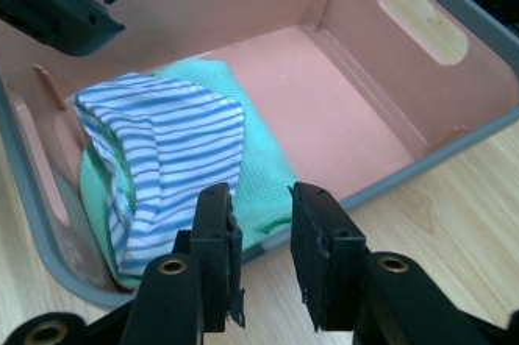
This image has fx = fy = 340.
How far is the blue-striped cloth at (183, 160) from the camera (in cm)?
20.6
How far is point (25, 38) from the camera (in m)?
0.20
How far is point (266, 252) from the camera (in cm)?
10.3
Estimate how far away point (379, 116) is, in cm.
27.0
